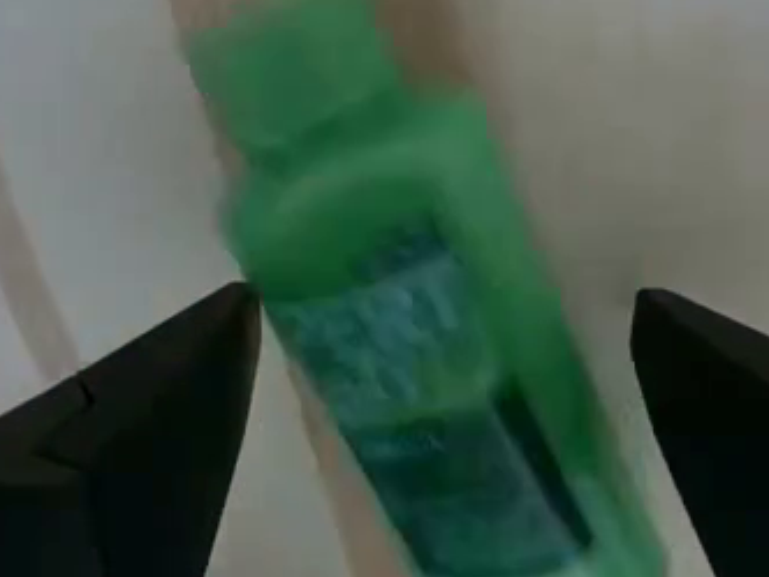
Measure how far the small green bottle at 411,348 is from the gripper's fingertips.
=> 15 millimetres.
